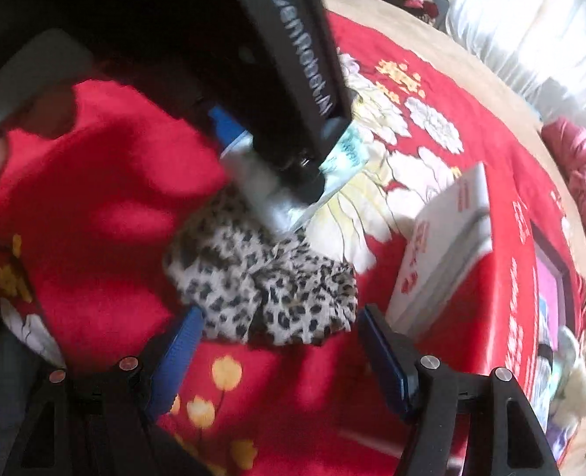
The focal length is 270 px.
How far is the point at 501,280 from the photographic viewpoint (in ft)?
0.294

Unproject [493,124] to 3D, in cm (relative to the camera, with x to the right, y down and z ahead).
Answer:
(41.8, -23.2, 40.8)

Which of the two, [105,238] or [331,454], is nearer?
[331,454]

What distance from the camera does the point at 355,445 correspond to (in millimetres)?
113

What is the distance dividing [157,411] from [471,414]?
9.8 cm

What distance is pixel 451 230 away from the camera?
13.4 cm

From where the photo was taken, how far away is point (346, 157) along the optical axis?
13.5 centimetres

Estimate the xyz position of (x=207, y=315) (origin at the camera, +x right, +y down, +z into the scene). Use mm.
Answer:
(-38, 35, 113)

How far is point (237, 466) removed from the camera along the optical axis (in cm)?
9.7

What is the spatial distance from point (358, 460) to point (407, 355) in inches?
3.54

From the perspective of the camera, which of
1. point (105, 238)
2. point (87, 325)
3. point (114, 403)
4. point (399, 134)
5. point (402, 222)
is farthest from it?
point (399, 134)

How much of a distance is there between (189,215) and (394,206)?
0.152 meters

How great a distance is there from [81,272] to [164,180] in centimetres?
8.3

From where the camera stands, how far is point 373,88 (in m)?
0.311

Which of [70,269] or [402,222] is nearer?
[70,269]

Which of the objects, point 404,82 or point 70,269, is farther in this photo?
point 404,82

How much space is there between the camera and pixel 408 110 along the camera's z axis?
1.017ft

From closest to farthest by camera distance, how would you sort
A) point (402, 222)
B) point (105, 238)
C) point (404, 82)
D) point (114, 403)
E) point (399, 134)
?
point (114, 403)
point (105, 238)
point (402, 222)
point (399, 134)
point (404, 82)

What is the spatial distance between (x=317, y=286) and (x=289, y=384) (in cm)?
5.3

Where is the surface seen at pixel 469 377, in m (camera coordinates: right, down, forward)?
(0.059, 0.046, 0.067)

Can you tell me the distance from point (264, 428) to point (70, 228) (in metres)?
0.161

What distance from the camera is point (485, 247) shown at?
0.336ft

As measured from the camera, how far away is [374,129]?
9.81 inches
